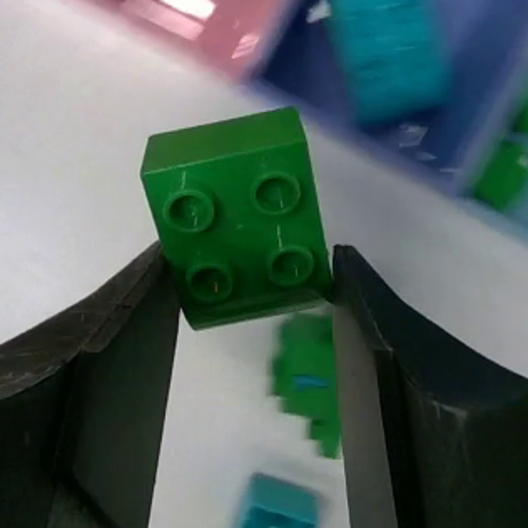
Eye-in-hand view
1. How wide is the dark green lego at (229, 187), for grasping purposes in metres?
0.032
